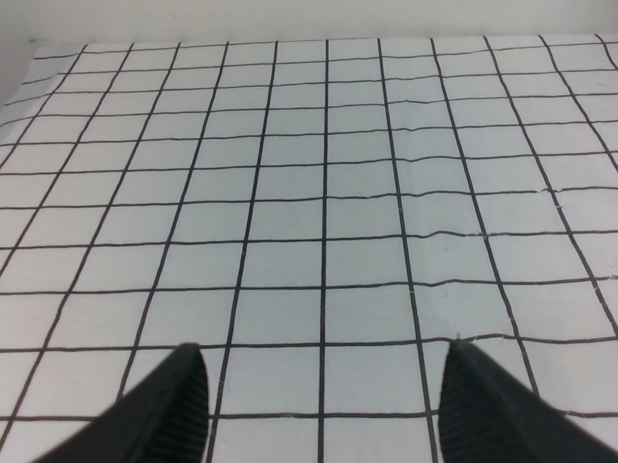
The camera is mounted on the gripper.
farther from lens, the point at (x=509, y=36) or the point at (x=467, y=105):
The point at (x=509, y=36).
the point at (x=583, y=291)-the point at (x=9, y=232) closer to camera:
The point at (x=583, y=291).
measured depth of the point at (x=44, y=230):
34.7cm.
farther one between the point at (x=379, y=19) and the point at (x=445, y=218):
The point at (x=379, y=19).
